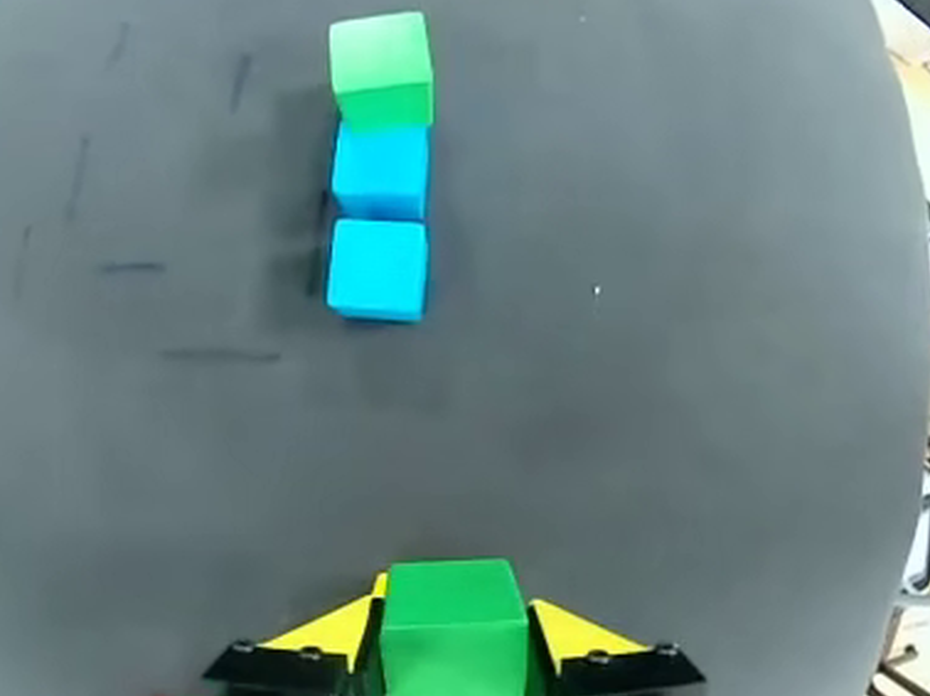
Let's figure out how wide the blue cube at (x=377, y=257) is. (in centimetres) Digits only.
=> 3
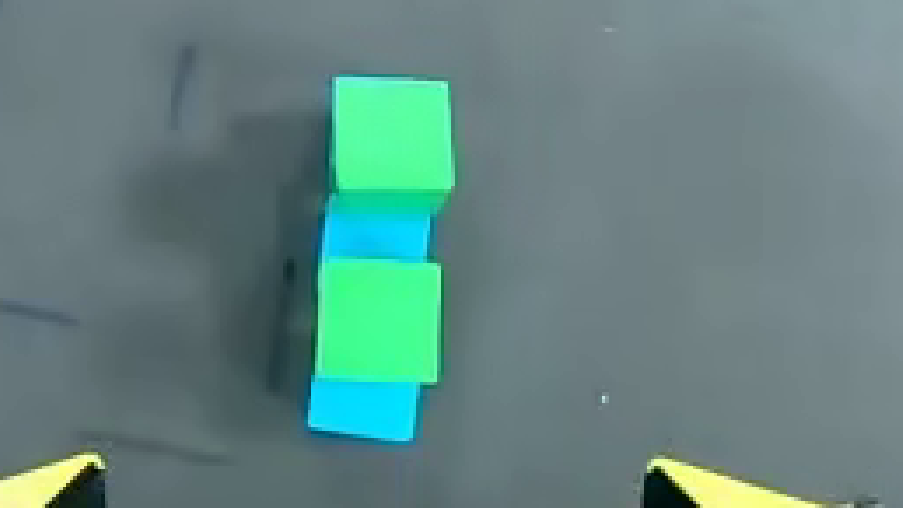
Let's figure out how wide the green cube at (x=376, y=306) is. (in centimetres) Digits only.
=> 3
